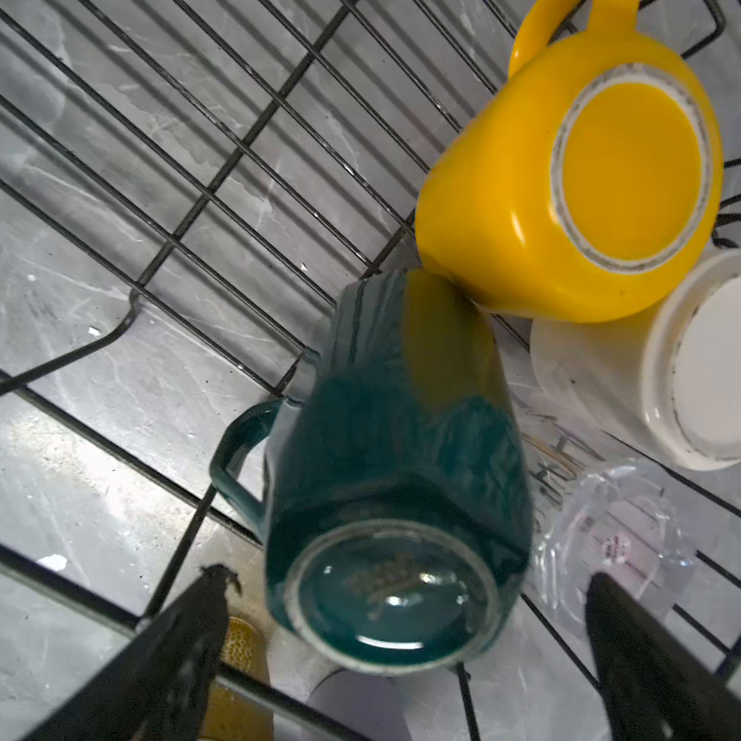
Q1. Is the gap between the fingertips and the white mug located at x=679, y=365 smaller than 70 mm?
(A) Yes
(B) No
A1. (B)

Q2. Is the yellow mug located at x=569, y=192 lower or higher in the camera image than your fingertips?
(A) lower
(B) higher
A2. (B)

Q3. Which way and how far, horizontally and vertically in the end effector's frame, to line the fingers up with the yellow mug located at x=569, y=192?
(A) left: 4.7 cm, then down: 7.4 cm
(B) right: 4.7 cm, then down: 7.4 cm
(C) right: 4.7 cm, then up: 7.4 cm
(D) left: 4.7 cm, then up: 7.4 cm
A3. (C)

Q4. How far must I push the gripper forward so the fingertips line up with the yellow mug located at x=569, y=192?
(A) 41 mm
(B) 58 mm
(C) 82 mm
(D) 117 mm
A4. (B)

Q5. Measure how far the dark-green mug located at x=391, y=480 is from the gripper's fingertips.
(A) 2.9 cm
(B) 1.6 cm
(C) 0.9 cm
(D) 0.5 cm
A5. (A)

